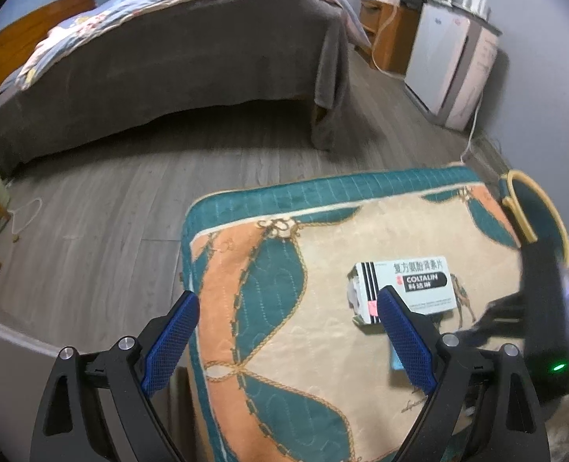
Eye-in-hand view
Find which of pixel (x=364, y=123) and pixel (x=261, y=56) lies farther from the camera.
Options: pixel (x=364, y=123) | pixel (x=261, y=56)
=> pixel (x=364, y=123)
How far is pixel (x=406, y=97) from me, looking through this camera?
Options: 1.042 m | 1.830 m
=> 1.042 m
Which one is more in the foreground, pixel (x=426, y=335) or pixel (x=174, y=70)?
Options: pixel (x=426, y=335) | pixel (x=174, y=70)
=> pixel (x=426, y=335)
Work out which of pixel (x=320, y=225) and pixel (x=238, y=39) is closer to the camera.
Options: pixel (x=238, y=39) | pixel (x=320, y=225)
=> pixel (x=320, y=225)
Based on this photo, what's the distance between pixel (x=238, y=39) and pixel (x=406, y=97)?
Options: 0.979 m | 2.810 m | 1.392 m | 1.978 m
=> 0.979 m
